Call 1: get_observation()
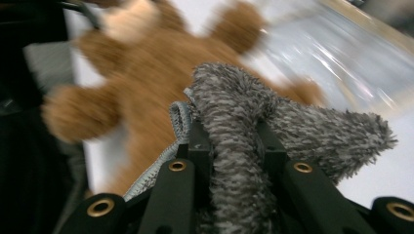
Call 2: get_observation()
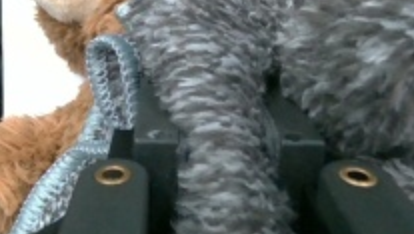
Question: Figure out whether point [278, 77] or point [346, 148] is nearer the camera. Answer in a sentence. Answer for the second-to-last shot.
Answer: Point [346, 148] is nearer the lens.

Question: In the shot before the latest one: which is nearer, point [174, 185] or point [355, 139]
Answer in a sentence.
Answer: The nearer one is point [174, 185].

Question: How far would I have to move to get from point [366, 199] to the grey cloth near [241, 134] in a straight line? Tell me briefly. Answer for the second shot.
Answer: Roughly 0.9 inches.

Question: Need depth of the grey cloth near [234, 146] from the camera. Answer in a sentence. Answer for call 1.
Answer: Its depth is about 3.1 inches.

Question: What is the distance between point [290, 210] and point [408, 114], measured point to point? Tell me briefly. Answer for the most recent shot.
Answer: Close to 1.1 inches.

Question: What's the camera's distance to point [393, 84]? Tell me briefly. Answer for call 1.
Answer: Estimated at 12.1 inches.

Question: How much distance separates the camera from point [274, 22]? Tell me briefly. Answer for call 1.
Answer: Roughly 16.2 inches.

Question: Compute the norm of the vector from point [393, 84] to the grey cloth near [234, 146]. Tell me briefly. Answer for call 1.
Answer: Estimated: 13.8 inches.

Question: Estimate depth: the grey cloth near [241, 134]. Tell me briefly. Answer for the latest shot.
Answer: About 3.2 inches from the camera.

